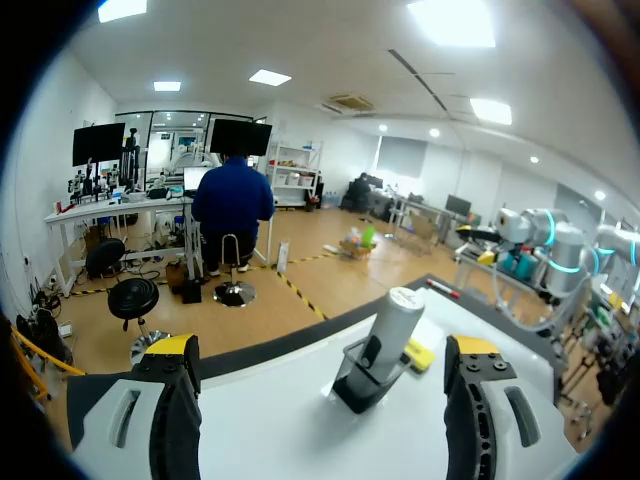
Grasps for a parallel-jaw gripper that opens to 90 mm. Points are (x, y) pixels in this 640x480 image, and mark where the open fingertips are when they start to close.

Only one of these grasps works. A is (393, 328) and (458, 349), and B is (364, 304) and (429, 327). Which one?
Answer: B

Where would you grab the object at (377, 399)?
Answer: [[372, 303], [424, 326]]

